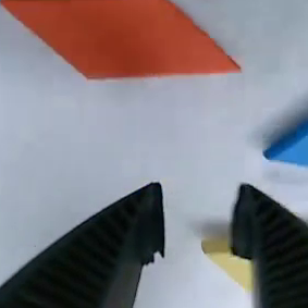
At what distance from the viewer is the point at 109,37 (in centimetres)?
15.2

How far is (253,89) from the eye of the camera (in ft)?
0.524

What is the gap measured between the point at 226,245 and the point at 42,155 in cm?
7.1

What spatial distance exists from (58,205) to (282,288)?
3.94 inches

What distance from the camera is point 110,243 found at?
108 mm

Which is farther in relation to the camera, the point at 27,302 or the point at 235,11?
the point at 235,11

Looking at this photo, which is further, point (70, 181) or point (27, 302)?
point (70, 181)

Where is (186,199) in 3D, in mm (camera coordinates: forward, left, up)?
(172, -11, -16)

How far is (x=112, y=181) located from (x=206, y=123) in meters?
0.038

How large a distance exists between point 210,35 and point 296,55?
2.9 centimetres

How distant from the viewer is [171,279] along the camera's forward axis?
18.2 cm

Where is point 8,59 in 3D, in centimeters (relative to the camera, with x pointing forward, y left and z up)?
(15.7, 4.6, 3.0)

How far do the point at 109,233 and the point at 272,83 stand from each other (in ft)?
0.262

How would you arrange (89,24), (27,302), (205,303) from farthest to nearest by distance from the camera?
(205,303) > (89,24) > (27,302)

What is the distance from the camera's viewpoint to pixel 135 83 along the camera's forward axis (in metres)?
0.158

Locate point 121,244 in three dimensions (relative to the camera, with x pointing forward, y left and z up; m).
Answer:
(0.108, 0.007, -0.020)

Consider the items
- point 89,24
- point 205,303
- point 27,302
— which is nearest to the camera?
point 27,302

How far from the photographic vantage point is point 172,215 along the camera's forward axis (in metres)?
0.174

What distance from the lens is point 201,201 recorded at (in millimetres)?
172

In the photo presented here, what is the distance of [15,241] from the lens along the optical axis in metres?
0.177

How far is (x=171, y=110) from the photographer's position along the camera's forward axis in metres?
0.161

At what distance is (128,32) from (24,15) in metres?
0.031
